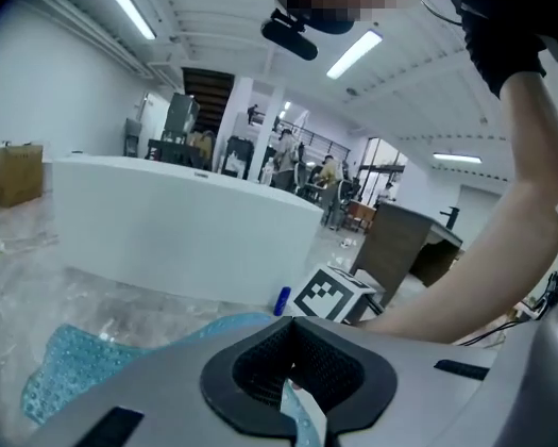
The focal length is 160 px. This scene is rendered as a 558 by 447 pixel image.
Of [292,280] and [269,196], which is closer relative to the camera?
[269,196]

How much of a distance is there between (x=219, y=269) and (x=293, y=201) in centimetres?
45.7

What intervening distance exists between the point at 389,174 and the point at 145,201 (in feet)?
19.91

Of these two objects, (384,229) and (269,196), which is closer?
(269,196)

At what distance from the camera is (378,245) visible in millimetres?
1009

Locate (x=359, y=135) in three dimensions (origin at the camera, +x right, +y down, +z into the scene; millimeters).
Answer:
(2926, -3304, 5217)

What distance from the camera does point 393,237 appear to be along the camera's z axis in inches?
35.55

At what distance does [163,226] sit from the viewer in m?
0.56

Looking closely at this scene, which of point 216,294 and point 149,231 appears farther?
point 216,294

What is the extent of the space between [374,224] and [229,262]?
1.01 meters

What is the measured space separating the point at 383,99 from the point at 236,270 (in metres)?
4.12

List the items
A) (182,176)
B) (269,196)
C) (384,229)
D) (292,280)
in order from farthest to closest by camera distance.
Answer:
(384,229) → (292,280) → (269,196) → (182,176)

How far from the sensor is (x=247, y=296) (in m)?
0.77

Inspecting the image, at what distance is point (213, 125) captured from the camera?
12.763 ft

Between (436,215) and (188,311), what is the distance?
226.35 inches

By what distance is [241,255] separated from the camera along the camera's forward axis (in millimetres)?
695

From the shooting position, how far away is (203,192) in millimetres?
572

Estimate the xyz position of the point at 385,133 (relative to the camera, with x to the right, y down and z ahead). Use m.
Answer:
(2.931, -2.597, 3.732)

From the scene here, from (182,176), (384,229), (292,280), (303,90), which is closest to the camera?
(182,176)

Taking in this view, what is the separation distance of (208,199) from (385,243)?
1.08 m

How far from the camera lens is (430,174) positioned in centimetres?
369.0

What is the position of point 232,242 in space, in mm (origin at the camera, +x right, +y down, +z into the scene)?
(-197, 77, 663)

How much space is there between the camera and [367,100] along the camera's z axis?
2.84 metres
